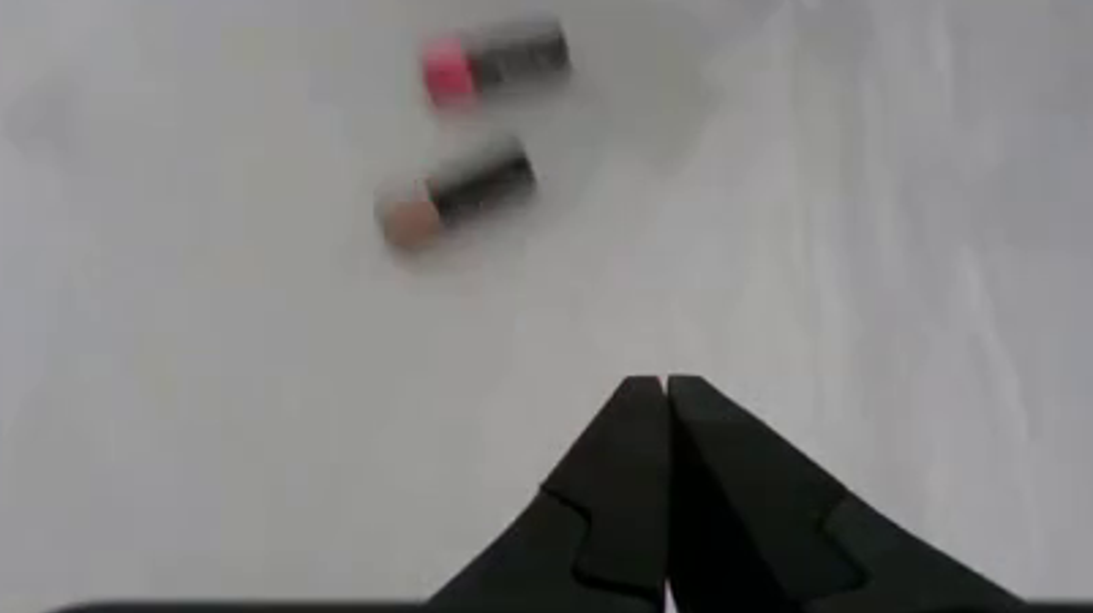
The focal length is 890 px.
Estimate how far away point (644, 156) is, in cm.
28.9
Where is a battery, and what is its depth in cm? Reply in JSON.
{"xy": [505, 55], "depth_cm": 29.4}
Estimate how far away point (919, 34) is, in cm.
31.6
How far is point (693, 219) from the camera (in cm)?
27.9
